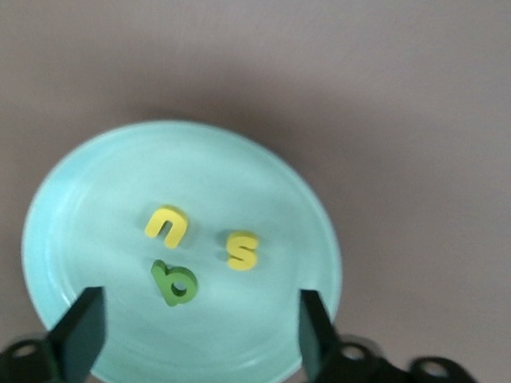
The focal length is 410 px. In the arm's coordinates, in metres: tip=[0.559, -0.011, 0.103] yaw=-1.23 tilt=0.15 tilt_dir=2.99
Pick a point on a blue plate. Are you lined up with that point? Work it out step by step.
Blue plate: pixel (202, 234)
Where the gripper would land: (224, 211)
Error right in the picture ≈ -0.015 m
Error up in the picture ≈ -0.016 m
Picture right, in the arm's axes = (cos(yaw), sin(yaw)) = (cos(-1.23), sin(-1.23)) = (0.334, -0.942)
Picture up, in the arm's axes = (-sin(yaw), cos(yaw)) = (0.942, 0.334)
Move = error right × picture right + error up × picture up = -0.015 × (0.334, -0.942) + (-0.016) × (0.942, 0.334) = (-0.020, 0.009) m
New position = tip + move = (0.559, -0.011) + (-0.020, 0.009) = (0.539, -0.002) m
Length of the move = √((-0.020)² + 0.009²) = 0.022 m
Lined up (within 0.02 m)? 0.022 ≥ 0.02, so no
